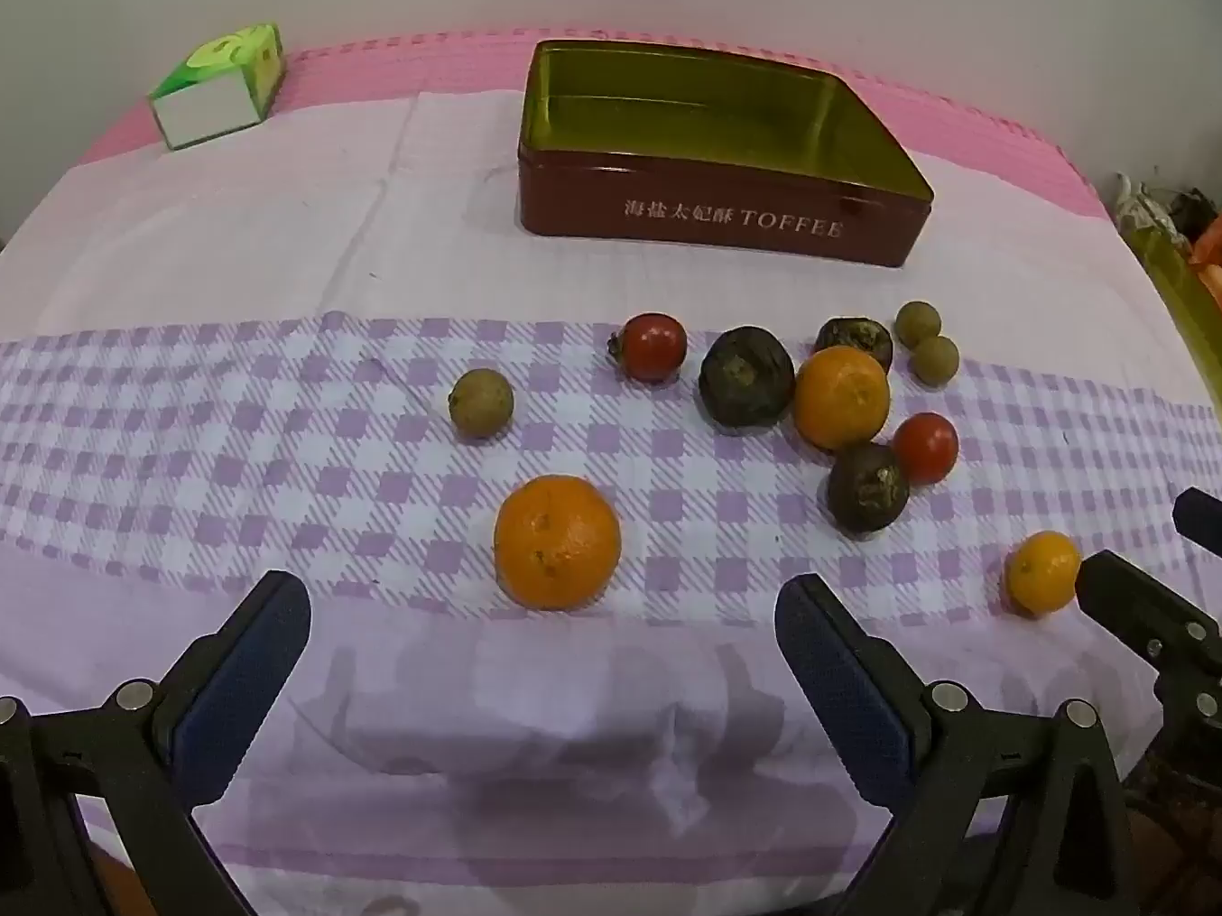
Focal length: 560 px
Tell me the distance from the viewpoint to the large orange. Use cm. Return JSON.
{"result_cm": 16}
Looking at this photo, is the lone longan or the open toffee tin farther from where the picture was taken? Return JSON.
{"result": "open toffee tin"}
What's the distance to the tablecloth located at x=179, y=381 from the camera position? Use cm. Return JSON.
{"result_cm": 23}
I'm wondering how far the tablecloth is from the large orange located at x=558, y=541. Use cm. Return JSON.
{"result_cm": 21}
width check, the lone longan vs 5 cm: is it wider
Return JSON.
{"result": false}
